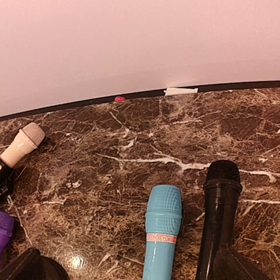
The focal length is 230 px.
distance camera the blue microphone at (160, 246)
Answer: The z-distance from the camera to the blue microphone at (160, 246) is 23.7cm.
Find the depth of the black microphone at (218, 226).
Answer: Looking through the camera, the black microphone at (218, 226) is about 23.3cm away.
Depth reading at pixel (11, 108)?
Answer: The estimated depth of pixel (11, 108) from the camera is 51.8cm.
